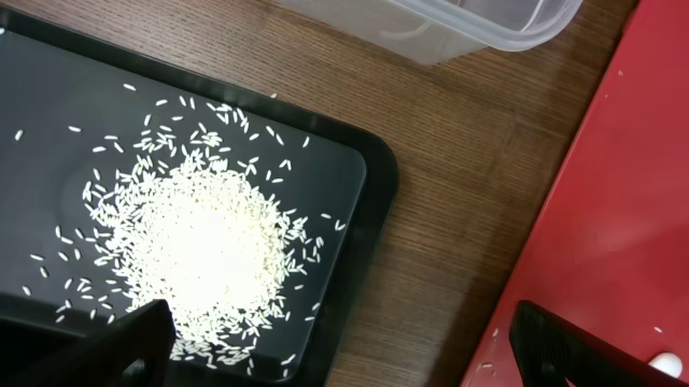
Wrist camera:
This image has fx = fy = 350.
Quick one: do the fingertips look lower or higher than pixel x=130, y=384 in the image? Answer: higher
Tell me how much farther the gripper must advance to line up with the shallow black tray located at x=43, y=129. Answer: 11.8 centimeters
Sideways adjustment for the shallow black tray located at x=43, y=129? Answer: 16.7 centimeters left
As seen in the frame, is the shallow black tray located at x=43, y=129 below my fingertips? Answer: no
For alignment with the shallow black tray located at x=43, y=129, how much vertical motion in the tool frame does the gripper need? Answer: 2.0 centimeters up
